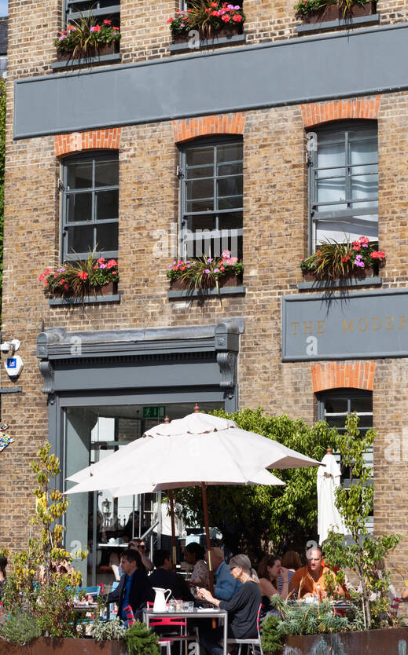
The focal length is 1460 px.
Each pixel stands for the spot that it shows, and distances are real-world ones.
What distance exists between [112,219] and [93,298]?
1250 millimetres

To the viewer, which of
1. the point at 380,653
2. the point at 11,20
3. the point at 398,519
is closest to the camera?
the point at 380,653

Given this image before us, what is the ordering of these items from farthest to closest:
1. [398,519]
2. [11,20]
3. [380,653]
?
1. [11,20]
2. [398,519]
3. [380,653]

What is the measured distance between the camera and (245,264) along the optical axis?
20.8m

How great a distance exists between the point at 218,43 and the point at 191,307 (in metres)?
3.89

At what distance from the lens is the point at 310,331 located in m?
20.2

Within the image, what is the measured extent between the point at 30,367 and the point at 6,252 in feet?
6.18

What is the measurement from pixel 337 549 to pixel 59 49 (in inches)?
434

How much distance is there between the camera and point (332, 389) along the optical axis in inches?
792

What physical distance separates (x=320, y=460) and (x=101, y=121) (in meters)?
6.64

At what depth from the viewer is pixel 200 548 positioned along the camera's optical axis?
18.1 m

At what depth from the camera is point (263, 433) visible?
62.4ft

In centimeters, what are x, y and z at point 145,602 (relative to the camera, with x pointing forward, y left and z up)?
(1548, 62, -289)

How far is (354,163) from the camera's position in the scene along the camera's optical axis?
800 inches

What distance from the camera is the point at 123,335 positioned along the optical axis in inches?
847

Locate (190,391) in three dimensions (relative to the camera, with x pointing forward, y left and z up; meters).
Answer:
(21.05, 0.19, -0.92)

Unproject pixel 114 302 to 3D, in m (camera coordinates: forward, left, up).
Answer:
(21.76, 1.33, 0.37)

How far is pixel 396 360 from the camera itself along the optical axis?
19.5m

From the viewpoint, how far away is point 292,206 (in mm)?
20480

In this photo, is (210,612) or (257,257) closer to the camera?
(210,612)

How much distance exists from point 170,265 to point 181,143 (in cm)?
185

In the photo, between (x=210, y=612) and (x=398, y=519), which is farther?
(x=398, y=519)

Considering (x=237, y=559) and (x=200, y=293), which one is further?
(x=200, y=293)
